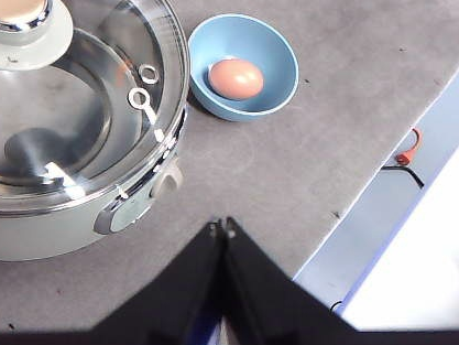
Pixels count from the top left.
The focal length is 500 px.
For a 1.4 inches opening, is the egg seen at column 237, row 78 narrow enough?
nope
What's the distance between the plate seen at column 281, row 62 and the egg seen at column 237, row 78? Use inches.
about 2.2 inches
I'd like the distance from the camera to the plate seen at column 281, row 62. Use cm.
about 53.2 centimeters
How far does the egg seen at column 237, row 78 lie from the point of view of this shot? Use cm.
about 50.9 centimeters
